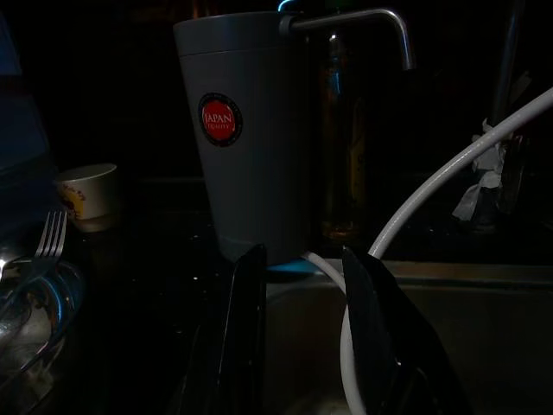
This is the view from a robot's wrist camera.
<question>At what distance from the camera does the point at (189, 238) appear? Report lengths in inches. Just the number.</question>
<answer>18</answer>
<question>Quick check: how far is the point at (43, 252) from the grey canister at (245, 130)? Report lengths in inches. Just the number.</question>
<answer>7</answer>
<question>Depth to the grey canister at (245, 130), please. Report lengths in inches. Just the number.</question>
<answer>12</answer>
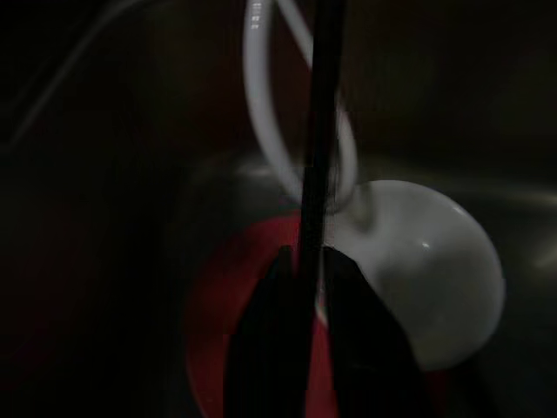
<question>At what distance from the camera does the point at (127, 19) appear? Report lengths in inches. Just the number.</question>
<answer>9</answer>
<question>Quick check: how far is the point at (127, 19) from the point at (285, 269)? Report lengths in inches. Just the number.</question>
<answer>8</answer>
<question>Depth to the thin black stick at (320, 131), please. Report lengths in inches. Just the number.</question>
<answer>3</answer>
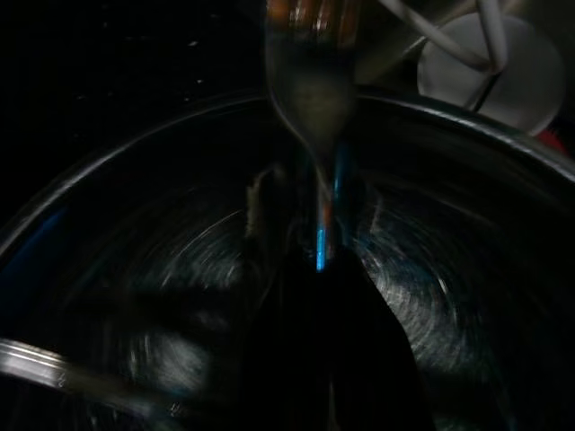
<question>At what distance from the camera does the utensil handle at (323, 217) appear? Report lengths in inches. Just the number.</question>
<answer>3</answer>
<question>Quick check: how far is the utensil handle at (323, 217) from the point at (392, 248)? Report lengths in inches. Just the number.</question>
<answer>2</answer>
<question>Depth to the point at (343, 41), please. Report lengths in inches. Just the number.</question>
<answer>4</answer>
